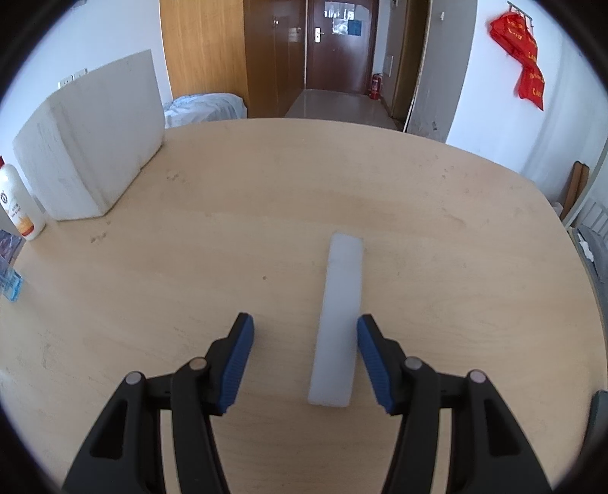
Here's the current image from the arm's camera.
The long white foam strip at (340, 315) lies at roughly 125 millimetres from the camera.
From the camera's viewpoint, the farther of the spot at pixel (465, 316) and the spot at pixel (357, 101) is the spot at pixel (357, 101).
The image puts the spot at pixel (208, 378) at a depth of 71 millimetres.
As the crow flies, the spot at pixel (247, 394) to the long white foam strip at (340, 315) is 67 millimetres.
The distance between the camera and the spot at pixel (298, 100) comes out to 2571 millimetres.
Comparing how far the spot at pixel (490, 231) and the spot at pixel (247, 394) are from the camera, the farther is the spot at pixel (490, 231).
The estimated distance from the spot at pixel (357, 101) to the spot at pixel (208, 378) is 3503 millimetres.
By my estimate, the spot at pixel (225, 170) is 223 millimetres from the camera.
